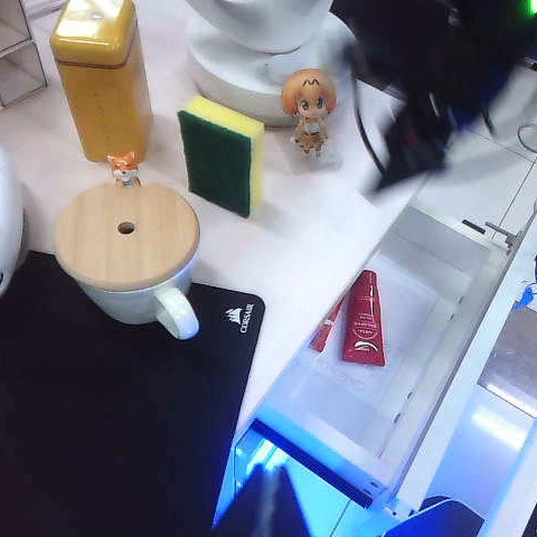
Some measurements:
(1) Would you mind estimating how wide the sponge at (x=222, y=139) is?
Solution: 0.075 m
